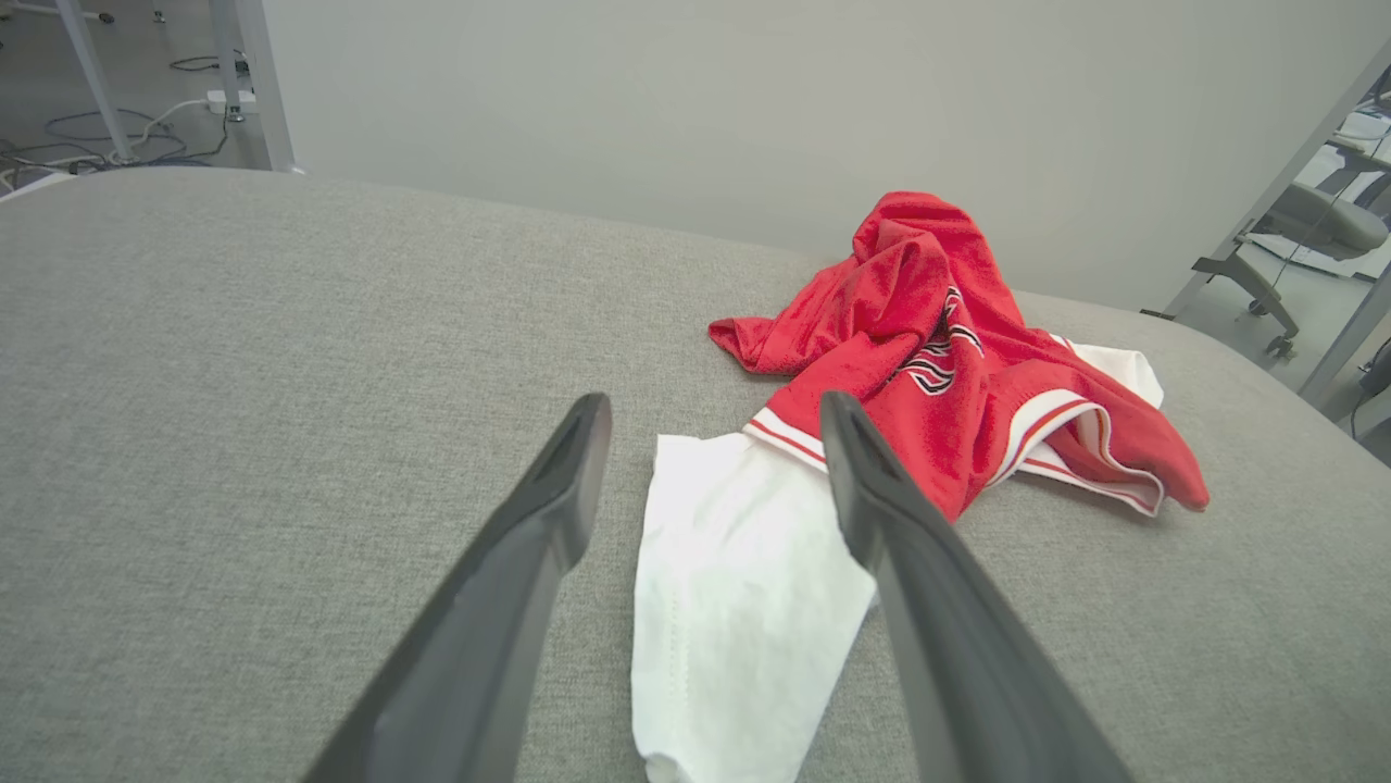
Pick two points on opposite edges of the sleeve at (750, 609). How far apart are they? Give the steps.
Real size ≈ 7.2 cm
Opposite edges: (634, 605), (865, 614)
Size in the image = sqrt((865 - 634)^2 + (614 - 605)^2) = 231 px
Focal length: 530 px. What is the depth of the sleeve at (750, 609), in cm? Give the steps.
Depth = focal length * real size / size in the image = 530 * 7.2 / 231 = 16.5 cm
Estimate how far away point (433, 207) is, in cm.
36.7
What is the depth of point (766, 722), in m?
0.153
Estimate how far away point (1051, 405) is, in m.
0.255
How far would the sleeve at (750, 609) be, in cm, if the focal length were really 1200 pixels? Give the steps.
Depth = focal length * real size / size in the image = 1200 * 7.2 / 231 = 37.4 cm
